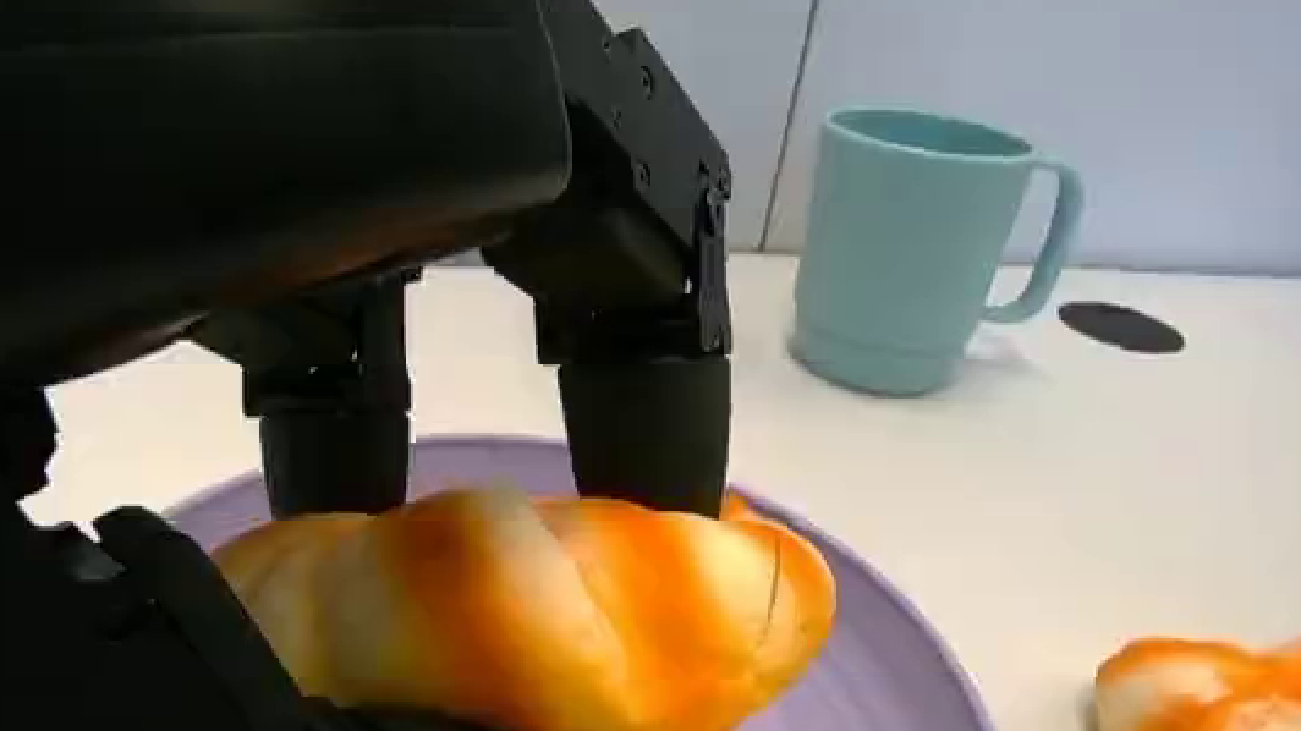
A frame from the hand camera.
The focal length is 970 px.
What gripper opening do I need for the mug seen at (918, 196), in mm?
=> The mug seen at (918, 196): about 98 millimeters.
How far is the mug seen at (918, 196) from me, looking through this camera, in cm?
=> Close to 32 centimeters.
